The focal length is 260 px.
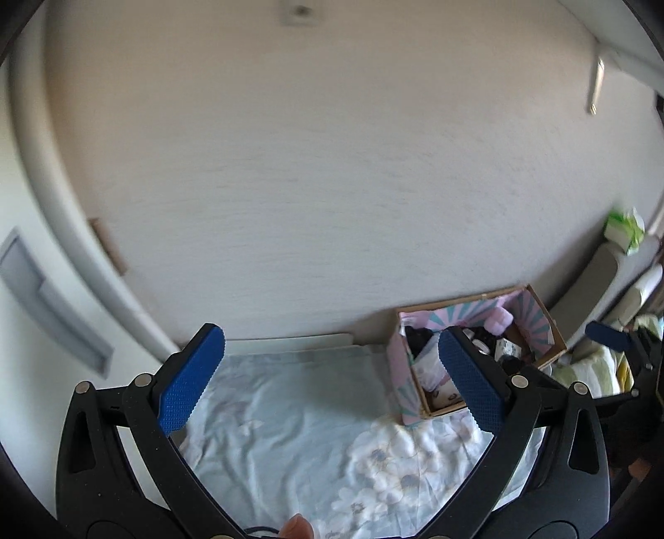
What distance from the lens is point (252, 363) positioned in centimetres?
50.5

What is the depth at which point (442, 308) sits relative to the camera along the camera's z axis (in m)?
0.42
